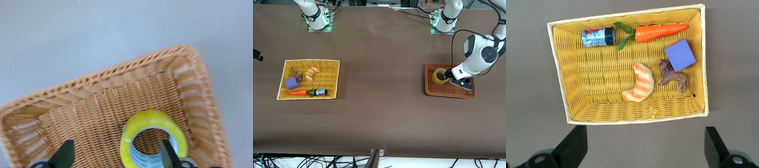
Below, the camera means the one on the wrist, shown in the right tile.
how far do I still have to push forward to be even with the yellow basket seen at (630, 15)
339 mm

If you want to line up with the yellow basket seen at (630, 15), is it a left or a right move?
left

